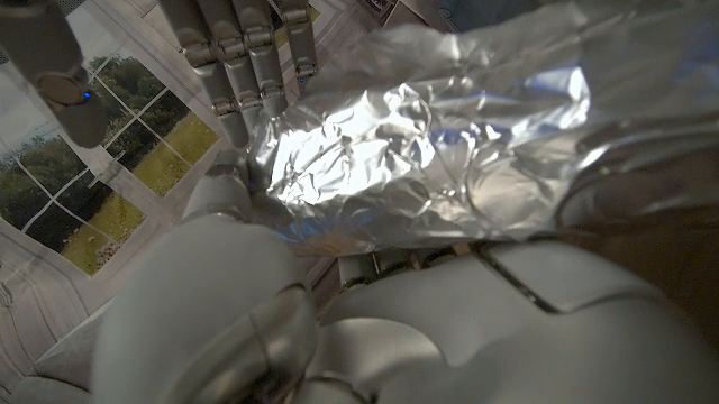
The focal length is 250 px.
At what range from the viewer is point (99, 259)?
0.47 m

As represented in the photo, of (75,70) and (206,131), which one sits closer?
(75,70)

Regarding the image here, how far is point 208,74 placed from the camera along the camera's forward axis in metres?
0.16

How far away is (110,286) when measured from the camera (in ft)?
1.52

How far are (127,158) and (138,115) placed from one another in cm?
7.9

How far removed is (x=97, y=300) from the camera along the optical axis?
451 mm

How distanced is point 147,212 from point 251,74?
1.522 feet

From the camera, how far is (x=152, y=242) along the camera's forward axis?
0.48 meters

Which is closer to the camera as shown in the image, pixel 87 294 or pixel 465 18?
pixel 87 294

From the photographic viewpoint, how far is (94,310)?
44.3 cm

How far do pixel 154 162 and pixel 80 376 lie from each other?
0.35 metres

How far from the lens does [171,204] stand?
484 mm

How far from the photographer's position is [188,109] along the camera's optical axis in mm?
488

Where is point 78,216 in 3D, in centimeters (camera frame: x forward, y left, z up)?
(45.3, 50.0, -1.2)

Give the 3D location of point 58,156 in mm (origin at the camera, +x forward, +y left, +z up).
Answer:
(458, 541, 88)

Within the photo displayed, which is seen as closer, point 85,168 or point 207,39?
point 207,39

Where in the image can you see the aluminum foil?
(451, 157)

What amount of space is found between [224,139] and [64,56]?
429 millimetres
